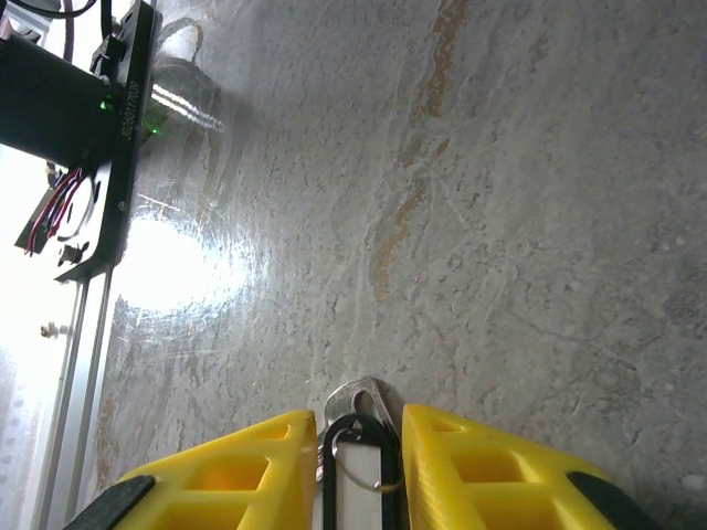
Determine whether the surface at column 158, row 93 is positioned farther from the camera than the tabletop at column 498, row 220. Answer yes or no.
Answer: Yes
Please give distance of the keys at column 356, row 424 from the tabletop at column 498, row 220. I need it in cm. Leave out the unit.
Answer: 6.1
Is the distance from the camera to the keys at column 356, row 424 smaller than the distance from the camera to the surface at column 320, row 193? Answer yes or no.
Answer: Yes
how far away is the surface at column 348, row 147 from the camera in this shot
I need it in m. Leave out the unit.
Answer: 0.142
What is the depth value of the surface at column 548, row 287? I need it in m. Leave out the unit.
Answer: 0.091
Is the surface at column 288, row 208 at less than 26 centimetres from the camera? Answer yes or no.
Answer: Yes
